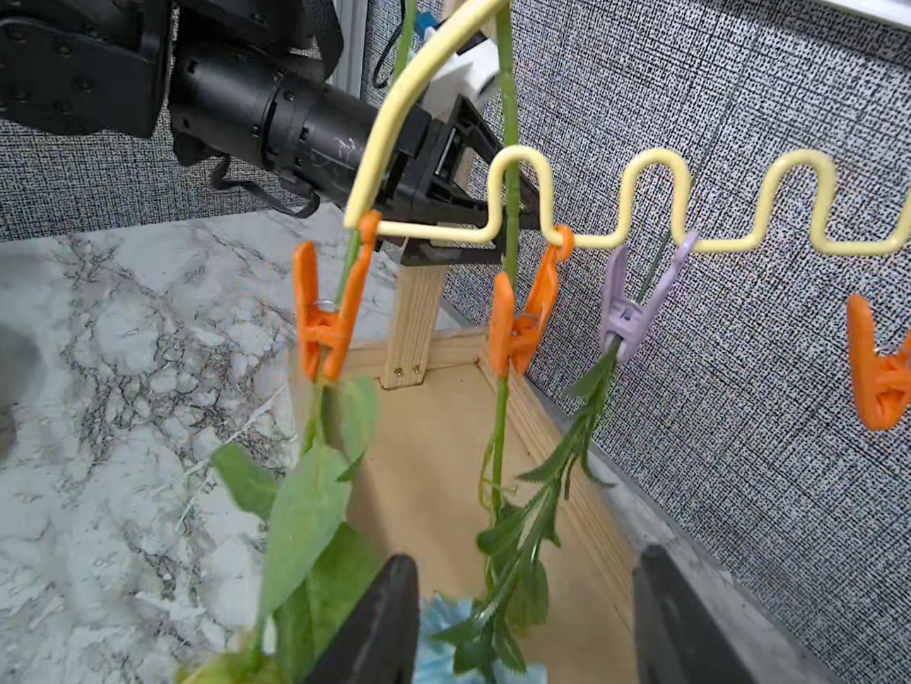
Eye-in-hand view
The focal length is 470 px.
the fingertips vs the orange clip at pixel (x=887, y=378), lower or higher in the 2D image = lower
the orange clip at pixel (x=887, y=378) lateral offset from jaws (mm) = 139 to the right
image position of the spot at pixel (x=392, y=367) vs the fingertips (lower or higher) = higher
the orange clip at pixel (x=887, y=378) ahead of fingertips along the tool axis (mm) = 93
